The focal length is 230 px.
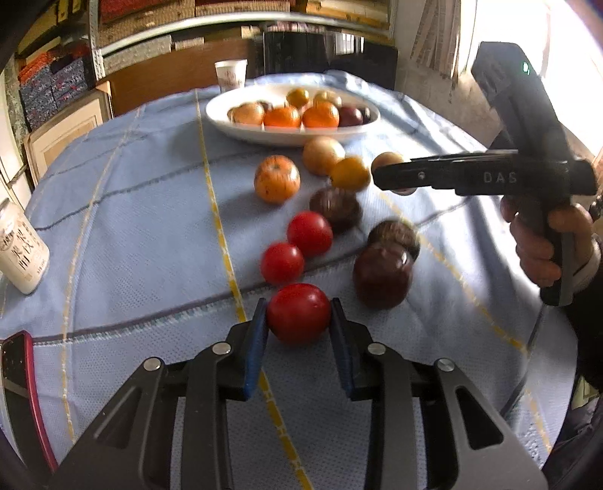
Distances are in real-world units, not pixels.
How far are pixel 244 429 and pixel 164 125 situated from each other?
45.1cm

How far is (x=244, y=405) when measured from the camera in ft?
0.330

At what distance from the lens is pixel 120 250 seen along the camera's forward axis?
0.159 m

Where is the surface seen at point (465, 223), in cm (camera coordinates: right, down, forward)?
(18.0, -2.7, 20.2)

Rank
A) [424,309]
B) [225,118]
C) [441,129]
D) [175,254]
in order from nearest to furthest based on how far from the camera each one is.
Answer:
[424,309]
[175,254]
[225,118]
[441,129]

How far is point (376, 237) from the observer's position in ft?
0.518

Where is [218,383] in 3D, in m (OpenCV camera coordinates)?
(-0.025, 0.042, 0.060)

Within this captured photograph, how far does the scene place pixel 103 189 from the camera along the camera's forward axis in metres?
0.211

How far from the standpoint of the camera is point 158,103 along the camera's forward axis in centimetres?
42.3

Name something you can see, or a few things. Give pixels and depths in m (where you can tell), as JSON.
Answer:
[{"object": "white can", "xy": [21, 251]}, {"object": "white bowl", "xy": [294, 138], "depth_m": 0.228}, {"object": "red tomato", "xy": [299, 312], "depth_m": 0.102}, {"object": "worktop", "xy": [132, 226], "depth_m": 0.176}, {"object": "dark purple fruit", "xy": [381, 278], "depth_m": 0.122}, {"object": "pale round fruit", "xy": [386, 160], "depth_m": 0.162}]

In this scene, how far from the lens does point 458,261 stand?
0.548 ft

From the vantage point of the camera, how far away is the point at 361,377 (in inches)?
2.53

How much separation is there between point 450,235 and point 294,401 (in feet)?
0.639

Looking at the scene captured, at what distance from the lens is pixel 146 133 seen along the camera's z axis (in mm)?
309

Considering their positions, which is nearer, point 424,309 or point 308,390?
point 308,390

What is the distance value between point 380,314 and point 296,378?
0.217 feet

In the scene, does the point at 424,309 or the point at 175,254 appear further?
the point at 175,254

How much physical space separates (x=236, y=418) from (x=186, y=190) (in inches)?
7.92
